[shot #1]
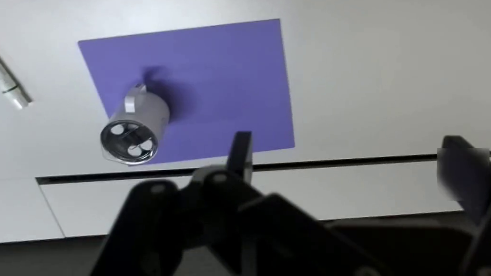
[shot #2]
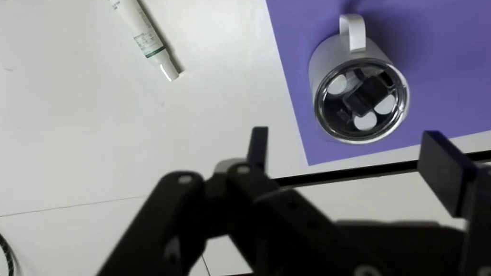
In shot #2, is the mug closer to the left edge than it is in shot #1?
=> no
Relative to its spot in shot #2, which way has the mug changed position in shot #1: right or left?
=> left
